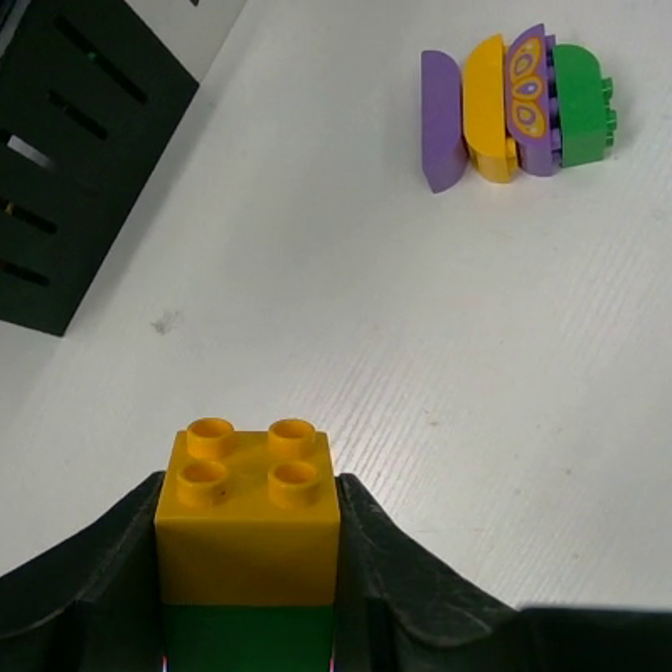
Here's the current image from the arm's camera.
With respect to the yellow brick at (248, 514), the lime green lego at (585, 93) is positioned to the right in the frame.
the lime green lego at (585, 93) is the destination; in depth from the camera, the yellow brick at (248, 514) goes farther
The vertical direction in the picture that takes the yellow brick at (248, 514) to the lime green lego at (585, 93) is up.
